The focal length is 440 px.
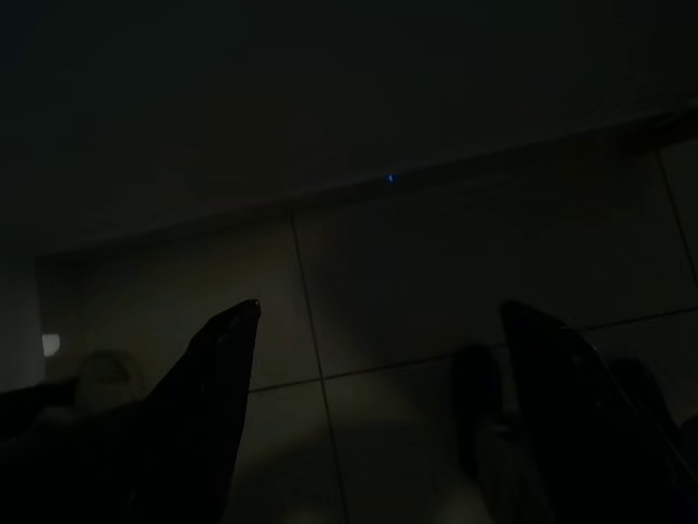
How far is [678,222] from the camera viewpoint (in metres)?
0.626

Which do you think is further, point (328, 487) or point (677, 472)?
point (328, 487)

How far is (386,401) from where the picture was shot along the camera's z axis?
2.126 feet

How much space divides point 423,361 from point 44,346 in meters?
0.563

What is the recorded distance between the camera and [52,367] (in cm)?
64.8

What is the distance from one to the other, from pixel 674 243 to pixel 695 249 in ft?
0.092

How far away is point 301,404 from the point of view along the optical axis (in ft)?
2.179

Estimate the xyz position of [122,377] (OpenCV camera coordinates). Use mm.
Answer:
(-368, 186, 705)

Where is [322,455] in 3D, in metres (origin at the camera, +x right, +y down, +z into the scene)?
(-0.040, 0.291, 0.655)

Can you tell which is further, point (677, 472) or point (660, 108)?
point (660, 108)

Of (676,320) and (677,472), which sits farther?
(676,320)

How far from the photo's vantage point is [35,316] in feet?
2.089

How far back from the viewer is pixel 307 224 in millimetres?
685

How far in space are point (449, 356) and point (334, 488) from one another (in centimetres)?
26.2

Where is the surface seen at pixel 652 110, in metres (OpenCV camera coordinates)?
(0.404, -0.202, 0.573)

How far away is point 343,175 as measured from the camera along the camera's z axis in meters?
0.615

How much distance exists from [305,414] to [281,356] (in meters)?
0.095

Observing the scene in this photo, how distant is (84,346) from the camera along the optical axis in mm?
731

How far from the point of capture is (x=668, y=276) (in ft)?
2.025

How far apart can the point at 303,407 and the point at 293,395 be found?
23 millimetres

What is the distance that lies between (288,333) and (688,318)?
579 millimetres
